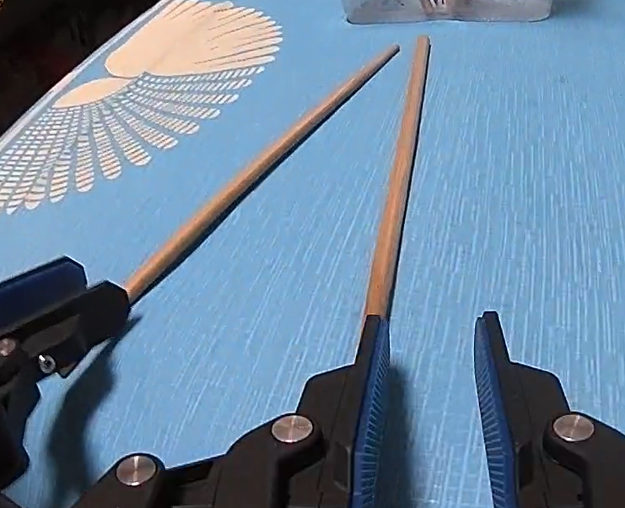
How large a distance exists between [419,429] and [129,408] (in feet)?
0.283

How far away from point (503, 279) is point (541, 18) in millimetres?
214

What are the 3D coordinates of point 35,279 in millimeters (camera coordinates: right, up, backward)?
(-99, -11, -164)

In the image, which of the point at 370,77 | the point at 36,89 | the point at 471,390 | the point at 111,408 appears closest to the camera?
the point at 471,390

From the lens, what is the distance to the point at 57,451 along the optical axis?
142 millimetres

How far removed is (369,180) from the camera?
19.5 cm

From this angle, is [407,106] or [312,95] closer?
[407,106]

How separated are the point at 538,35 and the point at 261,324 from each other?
0.748 ft

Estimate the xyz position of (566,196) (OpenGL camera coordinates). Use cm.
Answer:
(8.9, 2.0, -16.6)

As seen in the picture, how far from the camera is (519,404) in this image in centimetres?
8.4

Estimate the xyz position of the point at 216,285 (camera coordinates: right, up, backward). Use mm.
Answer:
(-33, -11, -176)

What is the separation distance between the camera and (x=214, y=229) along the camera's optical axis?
19.8 cm

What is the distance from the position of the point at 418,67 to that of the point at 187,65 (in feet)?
0.531

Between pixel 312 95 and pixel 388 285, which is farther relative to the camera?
pixel 312 95

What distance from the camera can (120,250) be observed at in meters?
0.205

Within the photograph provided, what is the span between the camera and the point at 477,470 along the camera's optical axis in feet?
0.368

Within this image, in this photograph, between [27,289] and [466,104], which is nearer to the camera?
[27,289]

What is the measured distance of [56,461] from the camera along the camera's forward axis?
139 mm

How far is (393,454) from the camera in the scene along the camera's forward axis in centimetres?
12.1

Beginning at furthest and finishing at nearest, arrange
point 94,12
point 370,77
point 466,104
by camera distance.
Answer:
point 94,12
point 370,77
point 466,104

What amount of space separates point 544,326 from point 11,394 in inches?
5.64

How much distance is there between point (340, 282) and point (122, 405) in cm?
8.0

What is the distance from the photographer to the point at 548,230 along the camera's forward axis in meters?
0.158
